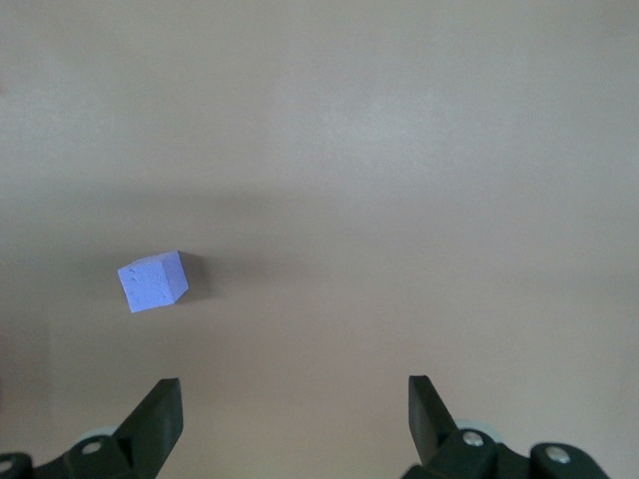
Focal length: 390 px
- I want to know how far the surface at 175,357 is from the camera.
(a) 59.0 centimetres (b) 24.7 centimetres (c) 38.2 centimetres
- (a)
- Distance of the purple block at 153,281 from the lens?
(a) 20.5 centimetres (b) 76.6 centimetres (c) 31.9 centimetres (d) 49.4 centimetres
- (d)
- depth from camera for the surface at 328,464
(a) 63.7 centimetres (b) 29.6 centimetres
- (a)
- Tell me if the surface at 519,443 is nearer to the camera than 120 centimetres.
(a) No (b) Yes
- (b)
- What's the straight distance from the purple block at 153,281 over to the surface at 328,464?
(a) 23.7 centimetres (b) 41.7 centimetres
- (b)
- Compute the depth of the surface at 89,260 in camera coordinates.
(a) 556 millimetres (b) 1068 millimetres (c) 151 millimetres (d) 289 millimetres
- (a)
